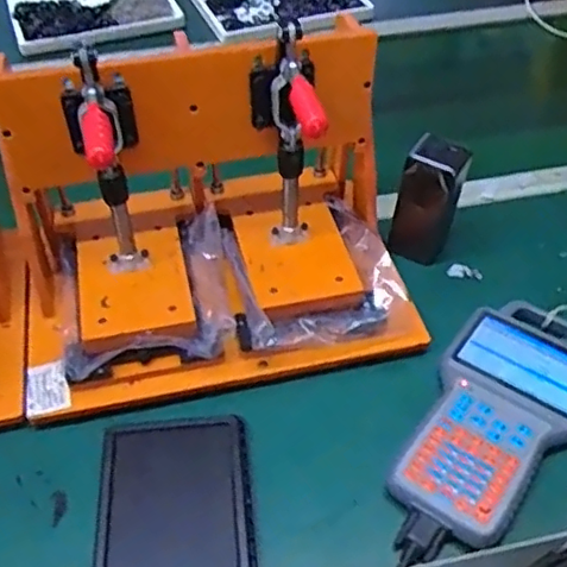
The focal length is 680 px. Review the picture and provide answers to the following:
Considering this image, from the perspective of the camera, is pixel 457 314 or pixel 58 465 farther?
pixel 457 314

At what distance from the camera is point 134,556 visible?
0.511 meters

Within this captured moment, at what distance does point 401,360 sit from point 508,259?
0.191m

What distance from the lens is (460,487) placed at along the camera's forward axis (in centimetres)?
54.5

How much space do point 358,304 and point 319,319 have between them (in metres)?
0.042

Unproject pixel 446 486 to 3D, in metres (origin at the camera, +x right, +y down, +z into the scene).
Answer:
(0.131, 0.164, 0.545)

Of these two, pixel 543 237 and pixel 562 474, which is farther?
pixel 543 237

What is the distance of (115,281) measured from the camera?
0.649m

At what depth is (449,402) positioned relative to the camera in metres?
0.599

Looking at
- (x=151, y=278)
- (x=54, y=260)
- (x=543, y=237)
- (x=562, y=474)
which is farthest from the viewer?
(x=543, y=237)

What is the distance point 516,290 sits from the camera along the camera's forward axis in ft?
2.415

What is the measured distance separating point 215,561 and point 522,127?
73.6 centimetres

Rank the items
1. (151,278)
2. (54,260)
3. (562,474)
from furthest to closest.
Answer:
(54,260), (151,278), (562,474)

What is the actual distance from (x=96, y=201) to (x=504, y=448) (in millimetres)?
477

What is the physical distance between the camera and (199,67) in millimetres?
572

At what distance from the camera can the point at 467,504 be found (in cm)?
53.0

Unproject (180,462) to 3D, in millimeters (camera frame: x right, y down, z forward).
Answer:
(-89, 154, 573)

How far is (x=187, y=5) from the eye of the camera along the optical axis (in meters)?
1.218

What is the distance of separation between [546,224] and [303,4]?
24.65 inches

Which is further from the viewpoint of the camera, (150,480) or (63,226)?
(63,226)

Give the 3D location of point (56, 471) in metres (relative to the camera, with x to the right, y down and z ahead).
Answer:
(-0.196, 0.162, 0.575)

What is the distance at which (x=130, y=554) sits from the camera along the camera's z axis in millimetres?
513

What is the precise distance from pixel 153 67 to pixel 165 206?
209 mm
